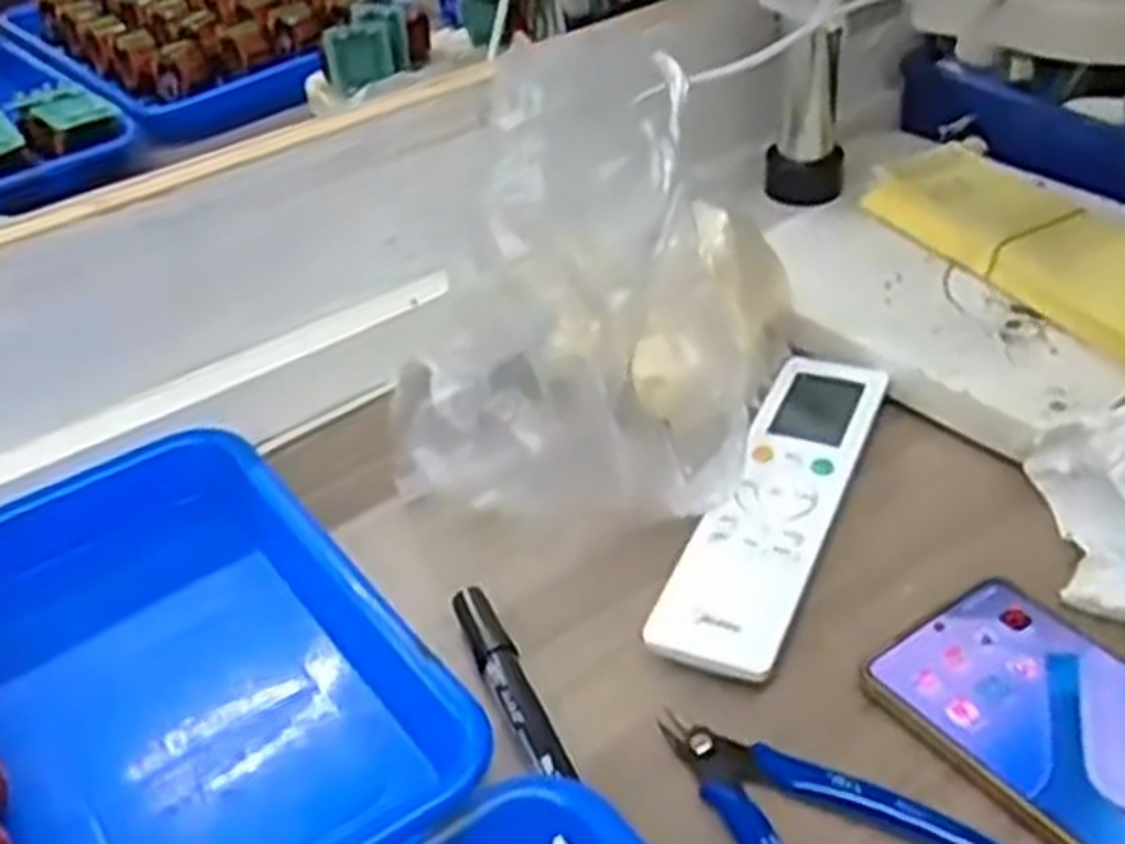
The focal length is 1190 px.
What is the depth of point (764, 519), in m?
0.494
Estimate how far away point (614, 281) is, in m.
0.433
